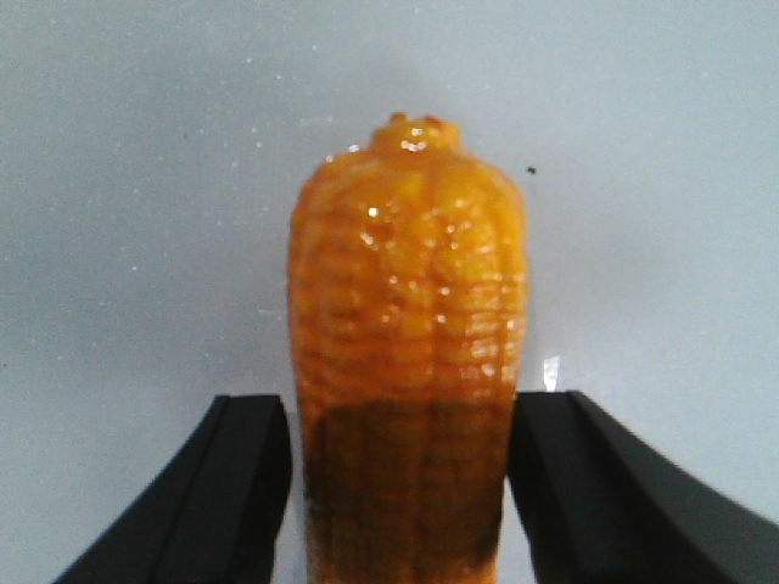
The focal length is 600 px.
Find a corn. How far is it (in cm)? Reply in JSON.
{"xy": [409, 318], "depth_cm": 9.0}
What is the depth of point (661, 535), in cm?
7.5
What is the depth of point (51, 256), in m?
0.13
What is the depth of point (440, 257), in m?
0.09
